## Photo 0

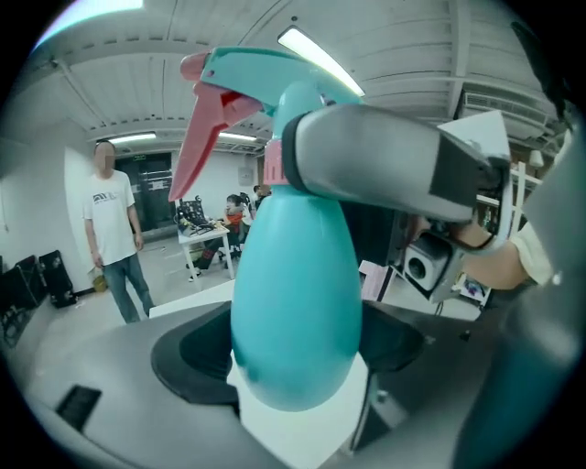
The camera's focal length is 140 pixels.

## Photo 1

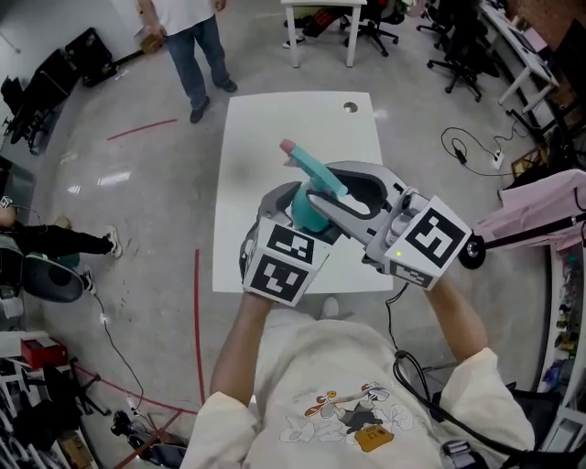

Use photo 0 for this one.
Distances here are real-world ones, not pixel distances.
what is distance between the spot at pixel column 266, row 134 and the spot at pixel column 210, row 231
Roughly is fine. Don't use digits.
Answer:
eleven feet
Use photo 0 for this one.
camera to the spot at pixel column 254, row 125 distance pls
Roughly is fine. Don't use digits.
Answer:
ten feet
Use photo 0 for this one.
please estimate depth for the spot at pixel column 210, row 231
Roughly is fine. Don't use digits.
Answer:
six feet
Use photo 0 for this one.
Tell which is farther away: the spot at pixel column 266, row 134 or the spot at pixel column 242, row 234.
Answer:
the spot at pixel column 266, row 134
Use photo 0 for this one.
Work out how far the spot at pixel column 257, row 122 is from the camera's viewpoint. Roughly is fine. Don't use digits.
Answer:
ten feet
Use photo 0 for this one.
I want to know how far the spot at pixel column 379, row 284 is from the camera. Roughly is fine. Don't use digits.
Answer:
four feet
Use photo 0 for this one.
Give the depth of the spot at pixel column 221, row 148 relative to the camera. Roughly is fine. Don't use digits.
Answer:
thirteen feet
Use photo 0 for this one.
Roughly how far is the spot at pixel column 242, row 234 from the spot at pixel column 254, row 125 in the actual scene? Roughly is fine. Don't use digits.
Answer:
ten feet
